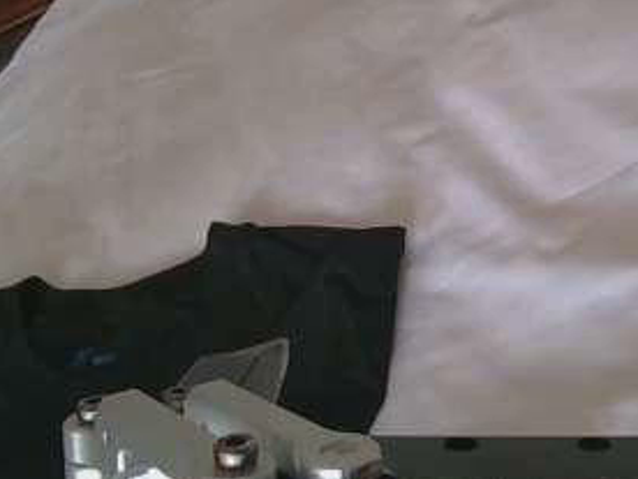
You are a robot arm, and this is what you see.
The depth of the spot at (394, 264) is 18 in.
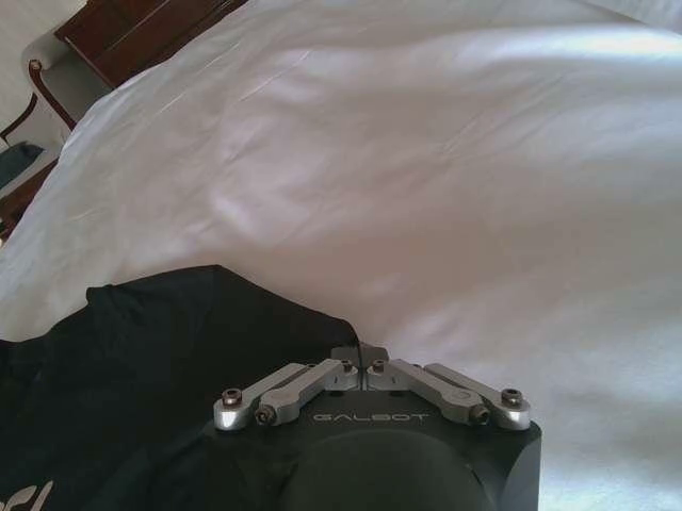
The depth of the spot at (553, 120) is 11 in.
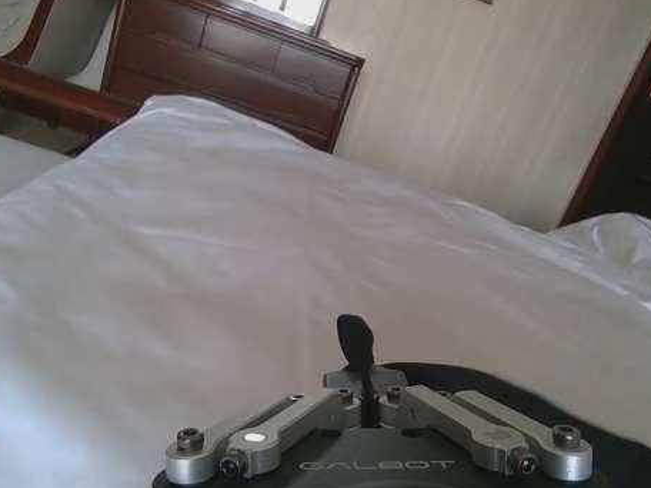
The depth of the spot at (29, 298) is 14 in.
